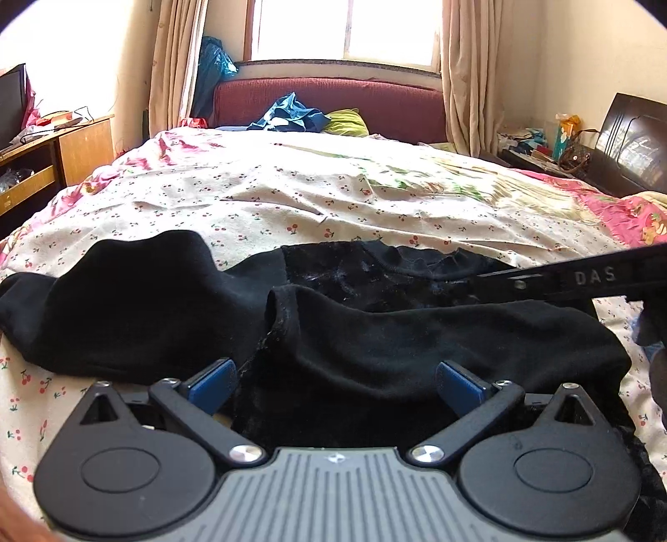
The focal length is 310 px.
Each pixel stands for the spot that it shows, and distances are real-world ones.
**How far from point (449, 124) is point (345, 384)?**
79.8 inches

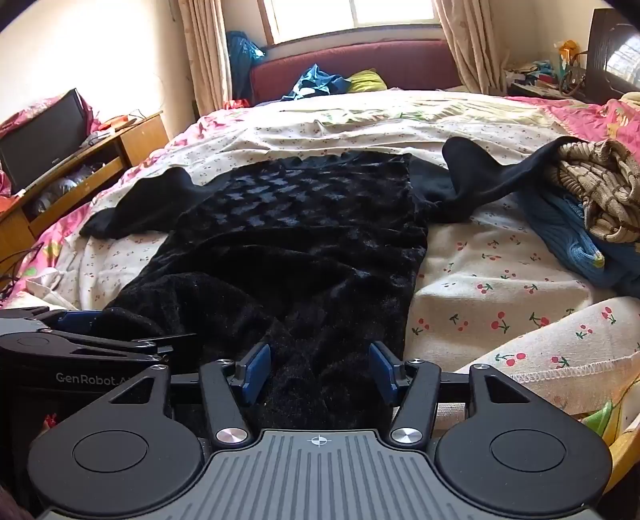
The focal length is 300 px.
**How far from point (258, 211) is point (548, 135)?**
25.7 inches

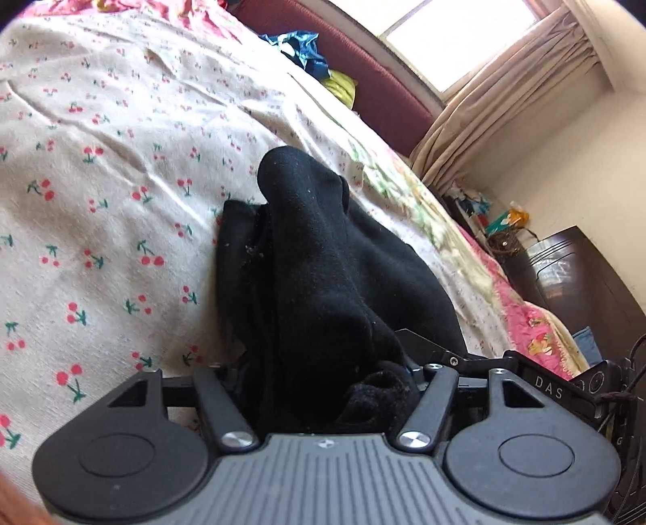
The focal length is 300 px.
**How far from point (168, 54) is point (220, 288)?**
12.5 inches

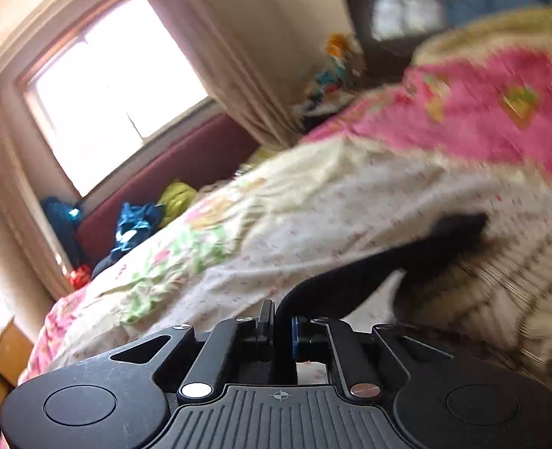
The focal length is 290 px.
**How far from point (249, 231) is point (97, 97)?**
86.0 inches

